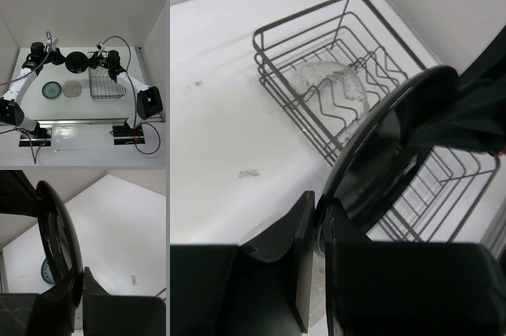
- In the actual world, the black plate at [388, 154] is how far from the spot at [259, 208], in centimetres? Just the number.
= 26.1
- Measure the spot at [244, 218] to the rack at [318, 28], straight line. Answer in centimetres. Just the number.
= 41.7
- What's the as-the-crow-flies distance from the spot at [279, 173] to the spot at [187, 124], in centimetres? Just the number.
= 15.4
